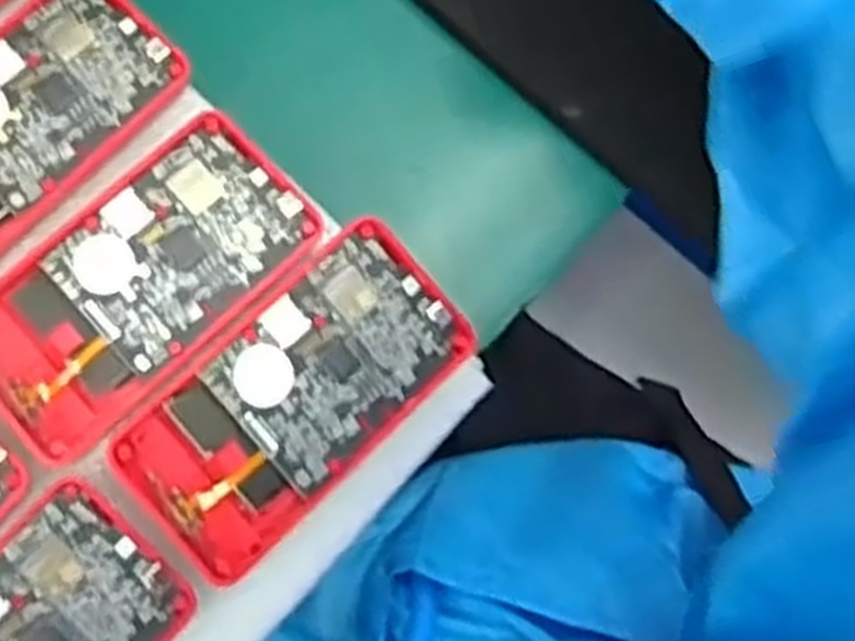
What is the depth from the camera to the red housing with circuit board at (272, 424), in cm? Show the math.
Edge pixels: (164, 523), (430, 276)
Actual size parallel to the image plane ≈ 12.2 cm
Apparent size = sqrt((430 - 164)^2 + (523 - 276)^2) = 363 px
Focal length ≈ 1100 px
Depth = focal length * actual size / apparent size = 1100 * 12.2 / 363 = 37.0 cm
